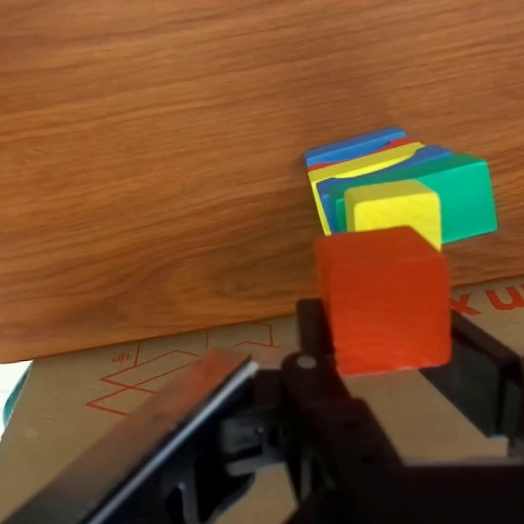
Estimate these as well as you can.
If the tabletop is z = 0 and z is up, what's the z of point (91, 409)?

Approx. 5.0cm

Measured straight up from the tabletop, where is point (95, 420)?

Approx. 6.0cm

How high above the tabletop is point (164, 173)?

Approx. 0.0cm

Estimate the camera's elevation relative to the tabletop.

Approx. 35.9cm

